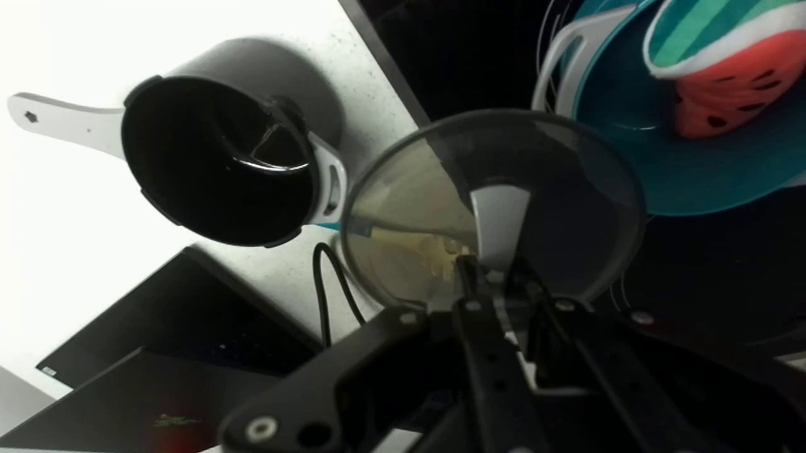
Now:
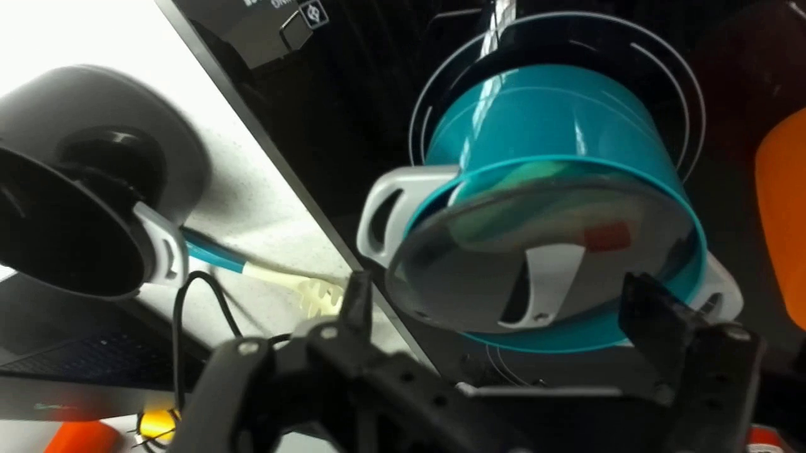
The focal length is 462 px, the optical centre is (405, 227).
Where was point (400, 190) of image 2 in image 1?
[580, 37]
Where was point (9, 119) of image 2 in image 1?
[207, 65]
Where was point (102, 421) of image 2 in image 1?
out of view
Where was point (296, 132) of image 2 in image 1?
[427, 72]
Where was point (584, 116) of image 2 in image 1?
out of view
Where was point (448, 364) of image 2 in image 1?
hidden
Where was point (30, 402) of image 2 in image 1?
[158, 410]
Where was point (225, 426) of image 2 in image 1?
on the gripper
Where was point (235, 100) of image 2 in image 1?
[373, 49]
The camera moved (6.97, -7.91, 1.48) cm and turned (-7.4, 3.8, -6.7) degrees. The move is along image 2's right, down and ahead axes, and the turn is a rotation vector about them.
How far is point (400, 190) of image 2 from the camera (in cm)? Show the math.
Same point in image 1: (580, 37)
Lens distortion: small
Corrected for the turn = (580, 37) rotated by (7.4, -3.8, 6.7) degrees = (580, -10)
Shift in y = -10 - 190 = -200 px
Pixels from centre = -10 - 227 = -237 px
Depth = (focal length * move down - pixels from centre * move ahead) / shift = (462 * (-7.91) - (-237) * 1.48) / (-200) = (-3654.42 - (-350.76)) / (-200) = -3303.66 / (-200) = 16.5 cm
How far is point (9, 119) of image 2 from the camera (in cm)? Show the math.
Same point in image 1: (207, 65)
Lens distortion: small
Corrected for the turn = (207, 65) rotated by (7.4, -3.8, 6.7) degrees = (182, -39)
Shift in x = 182 - 9 = 173 px
Pixels from centre = 182 - 405 = -223 px
Depth = (focal length * move right - pixels from centre * move ahead) / shift = (462 * 6.97 - (-223) * 1.48) / 173 = (3220.14 - (-330.04)) / 173 = 3550.18 / 173 = 20.5 cm
